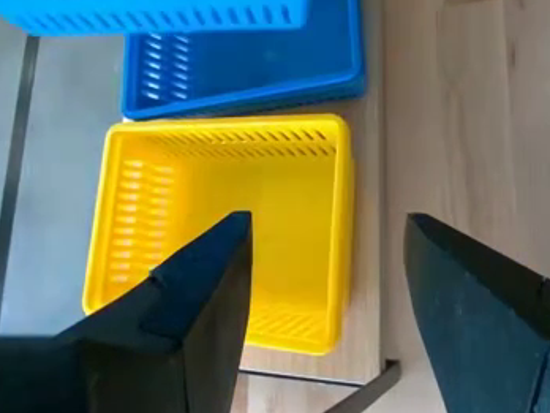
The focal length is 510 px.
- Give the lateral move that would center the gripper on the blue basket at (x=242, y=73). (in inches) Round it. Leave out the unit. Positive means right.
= -2
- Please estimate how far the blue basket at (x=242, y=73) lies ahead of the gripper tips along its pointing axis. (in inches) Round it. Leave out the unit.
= 11
